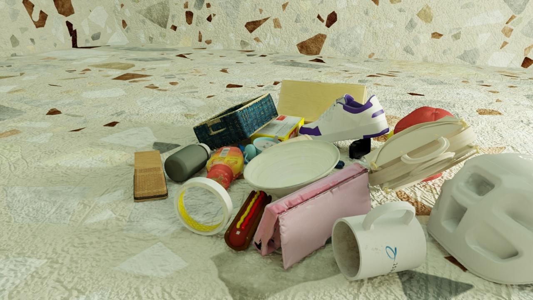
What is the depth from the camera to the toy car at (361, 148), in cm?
93.3
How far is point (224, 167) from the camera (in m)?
0.768
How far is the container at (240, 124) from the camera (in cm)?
96.8
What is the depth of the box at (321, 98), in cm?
115.7
